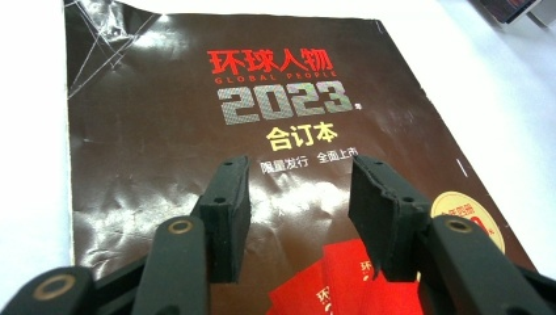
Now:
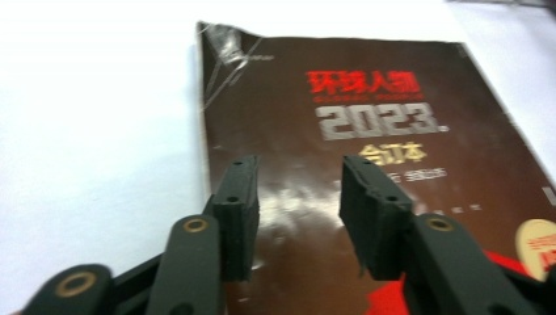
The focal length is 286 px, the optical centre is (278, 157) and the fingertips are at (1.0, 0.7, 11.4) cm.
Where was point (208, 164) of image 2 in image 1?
[70, 160]
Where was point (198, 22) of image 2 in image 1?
out of view
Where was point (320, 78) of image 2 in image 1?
[222, 57]
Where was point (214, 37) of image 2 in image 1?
[89, 11]
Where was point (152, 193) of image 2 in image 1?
out of view
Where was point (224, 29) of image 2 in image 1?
[102, 2]
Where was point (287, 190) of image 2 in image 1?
[178, 184]
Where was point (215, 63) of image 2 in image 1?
[93, 42]
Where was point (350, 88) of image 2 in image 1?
[257, 68]
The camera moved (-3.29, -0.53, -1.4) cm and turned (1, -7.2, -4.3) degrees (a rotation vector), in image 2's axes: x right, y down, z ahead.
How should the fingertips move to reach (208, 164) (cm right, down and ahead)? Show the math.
In image 1: (70, 160)
Lens distortion: small
Without the rotation = (70, 160) rotated by (-1, 7.2, 4.3) degrees = (121, 151)
Parallax in x = 121 - 208 = -87 px
Pixels from centre = 121 - 278 = -157 px
Depth = (focal length * move right - pixels from centre * move ahead) / parallax = (286 * (-3.29) - (-157) * (-1.4)) / (-87) = (-940.94 - 219.8) / (-87) = -1160.74 / (-87) = 13.3 cm
Right of the camera = (x - centre x) * depth / focal length = (208 - 278) * 13.3 / 286 = -3.3 cm
Down from the camera = (y - centre y) * depth / focal length = (164 - 157) * 13.3 / 286 = 0.3 cm
From the fingertips = (right, down, depth) - fingertips = (-3.3, 0.3, 13.3) - (1.0, 0.7, 11.4) = (-4.3, -0.4, 1.9) cm
Would the fingertips close on that exact spot? no
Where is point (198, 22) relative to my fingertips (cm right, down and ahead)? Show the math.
In image 1: out of view, so can't triangulate
Depth by eye ~ 16.2 cm
Right of the camera = (x - centre x) * depth / focal length = (198 - 278) * 16.2 / 286 = -4.5 cm
Down from the camera = (y - centre y) * depth / focal length = (22 - 157) * 16.2 / 286 = -7.6 cm
From the fingertips = (right, down, depth) - fingertips = (-4.5, -7.6, 16.2) - (1.0, 0.7, 11.4) = (-5.5, -8.3, 4.8) cm
Would the fingertips close on that exact spot? no
